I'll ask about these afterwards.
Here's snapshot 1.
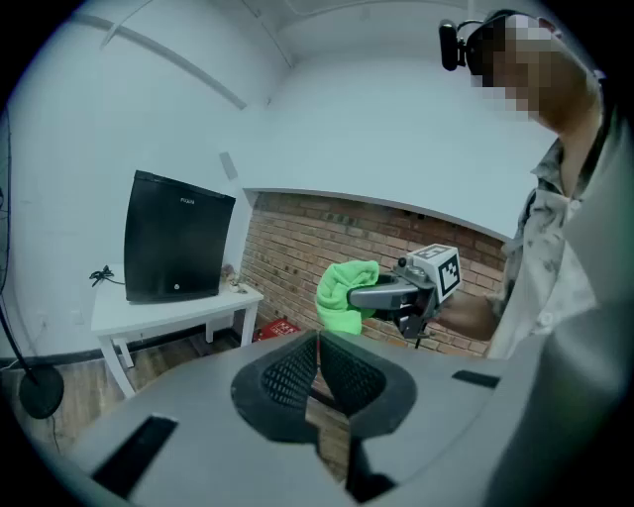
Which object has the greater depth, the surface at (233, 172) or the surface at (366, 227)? the surface at (233, 172)
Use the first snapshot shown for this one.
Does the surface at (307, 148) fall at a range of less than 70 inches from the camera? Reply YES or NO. YES
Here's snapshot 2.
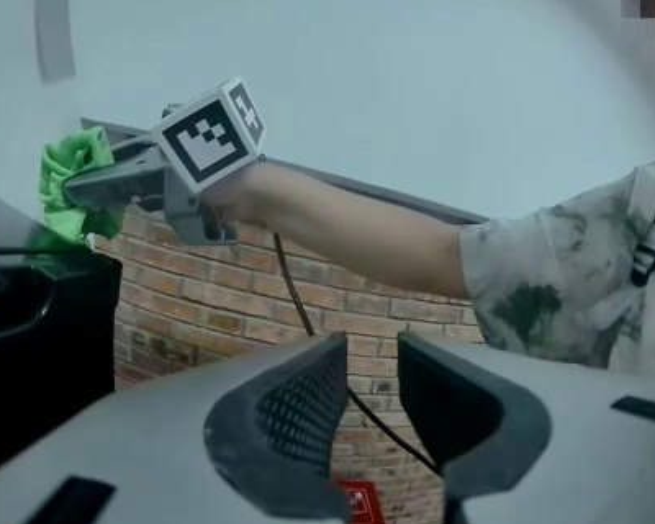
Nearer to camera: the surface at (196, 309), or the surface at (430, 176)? the surface at (430, 176)
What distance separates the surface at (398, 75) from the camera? approx. 18.2 inches
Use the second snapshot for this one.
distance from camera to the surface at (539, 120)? approx. 19.9 inches
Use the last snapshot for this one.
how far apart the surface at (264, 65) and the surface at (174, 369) approx. 31.3 inches
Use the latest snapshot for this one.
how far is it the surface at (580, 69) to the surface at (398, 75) approx. 37.7 inches
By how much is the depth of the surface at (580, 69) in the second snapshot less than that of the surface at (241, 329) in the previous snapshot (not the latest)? 29.3 inches
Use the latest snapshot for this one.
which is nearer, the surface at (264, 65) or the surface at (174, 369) the surface at (264, 65)
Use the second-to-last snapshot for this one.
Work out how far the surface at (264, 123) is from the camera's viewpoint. approx. 43.5 inches
